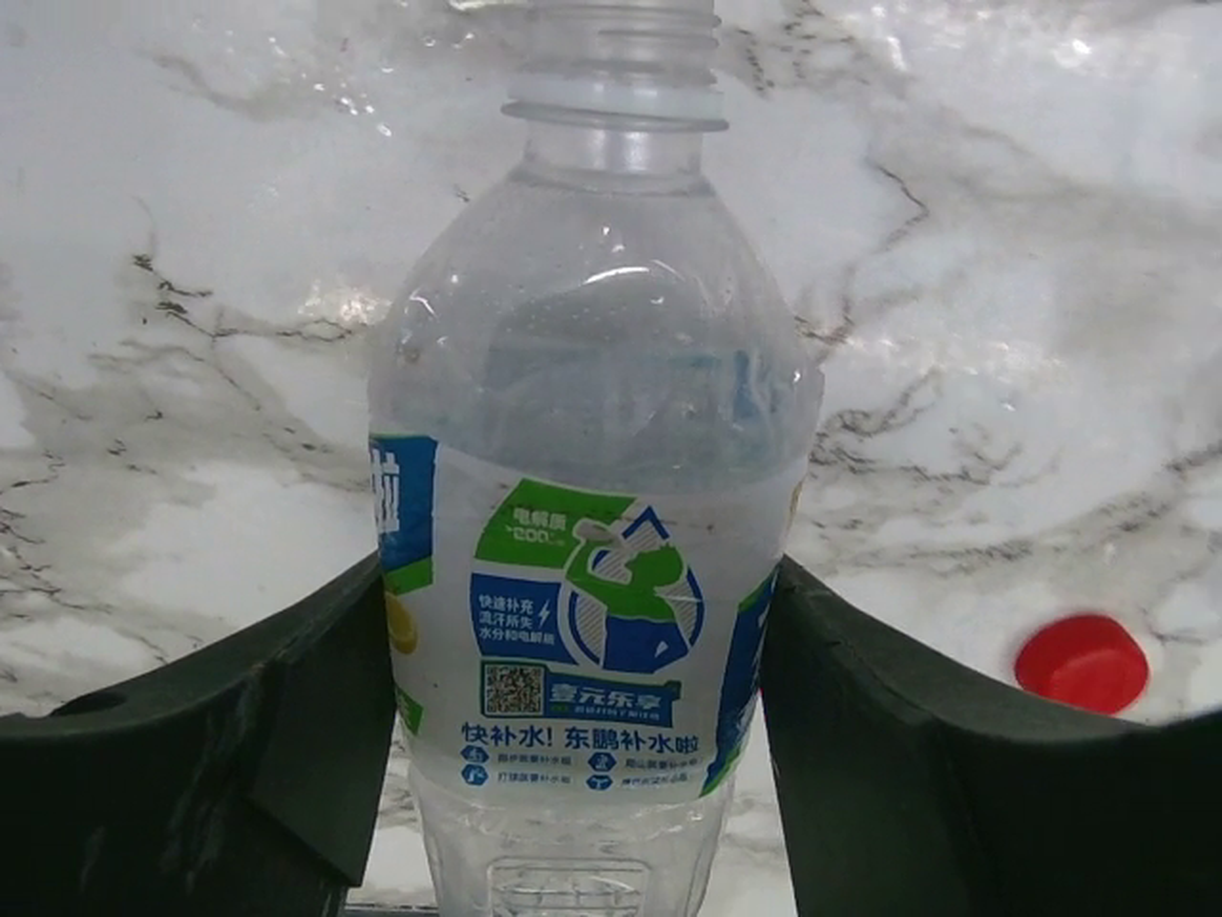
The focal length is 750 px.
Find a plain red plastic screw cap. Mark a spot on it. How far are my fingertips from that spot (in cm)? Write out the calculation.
Where the fingertips would meet: at (584, 562), depth ≈ 14.9 cm
Plain red plastic screw cap: at (1081, 663), depth ≈ 19.9 cm
Ahead = object depth - fingertip depth = 19.9 - 14.9 = 5.0 cm
Right of the fingertips ≈ 13.2 cm
Down from the fingertips ≈ 3.4 cm
Straight-line distance = √(ahead² + right² + down²) = √(5.0² + 13.2² + 3.4²) = 14.5 cm
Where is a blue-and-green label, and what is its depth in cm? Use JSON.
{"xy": [583, 631], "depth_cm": 11.2}
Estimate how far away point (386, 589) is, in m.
0.117
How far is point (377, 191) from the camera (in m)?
0.146
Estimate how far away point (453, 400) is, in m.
0.102
